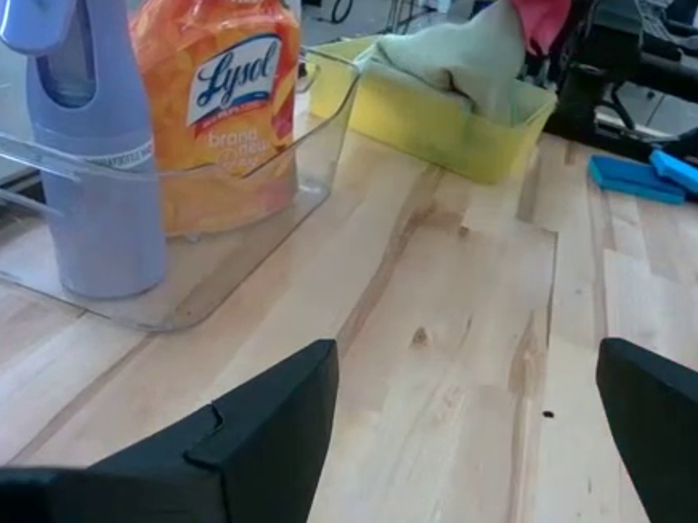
For a straight-on approach to the purple bottle, what lateral and vertical repositioning does the gripper need first?
Left by 15.3 cm and up by 8.0 cm
if the hand moves 20 cm straight ahead, does it still fall short of the purple bottle
No
